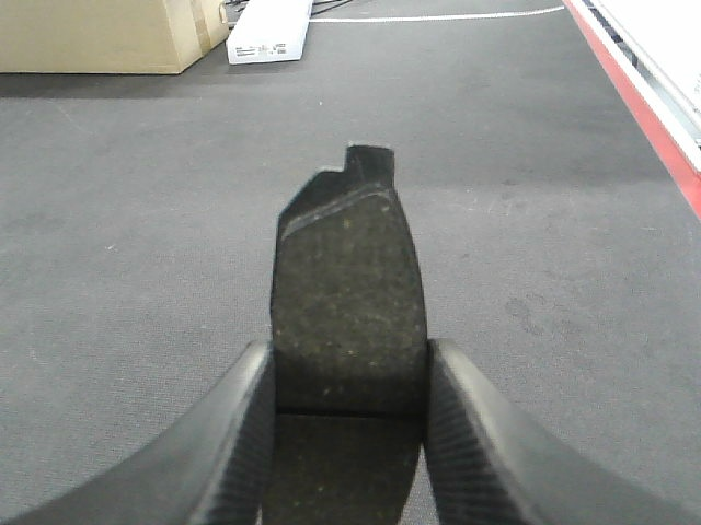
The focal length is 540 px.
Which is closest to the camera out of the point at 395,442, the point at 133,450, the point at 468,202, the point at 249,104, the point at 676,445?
the point at 395,442

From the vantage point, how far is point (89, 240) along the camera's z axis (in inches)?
23.06

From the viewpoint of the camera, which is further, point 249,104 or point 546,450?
point 249,104

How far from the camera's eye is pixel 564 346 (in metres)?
0.415

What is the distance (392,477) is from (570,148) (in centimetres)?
63.4

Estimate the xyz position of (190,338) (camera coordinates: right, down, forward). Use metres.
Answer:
(-0.134, 0.079, 0.452)

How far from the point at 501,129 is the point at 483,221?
225mm

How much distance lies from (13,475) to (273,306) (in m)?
0.352

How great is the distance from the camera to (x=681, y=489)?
0.321 metres

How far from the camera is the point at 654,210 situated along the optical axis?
0.552 metres

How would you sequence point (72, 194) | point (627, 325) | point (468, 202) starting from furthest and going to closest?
point (72, 194) > point (468, 202) > point (627, 325)

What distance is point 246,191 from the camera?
0.644 meters

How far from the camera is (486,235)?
0.537 metres

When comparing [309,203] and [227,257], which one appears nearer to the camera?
[309,203]

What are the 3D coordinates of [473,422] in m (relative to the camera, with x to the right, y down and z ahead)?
(0.020, 0.029, 0.088)

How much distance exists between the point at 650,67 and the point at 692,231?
1.356 ft

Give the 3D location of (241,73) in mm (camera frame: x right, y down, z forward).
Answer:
(-199, -312, 988)

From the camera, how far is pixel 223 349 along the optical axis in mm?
439

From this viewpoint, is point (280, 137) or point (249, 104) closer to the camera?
point (280, 137)

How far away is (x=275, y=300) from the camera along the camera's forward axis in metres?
0.118

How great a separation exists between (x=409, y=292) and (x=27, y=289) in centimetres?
52.0

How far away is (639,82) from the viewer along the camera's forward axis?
2.691ft

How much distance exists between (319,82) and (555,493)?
914mm
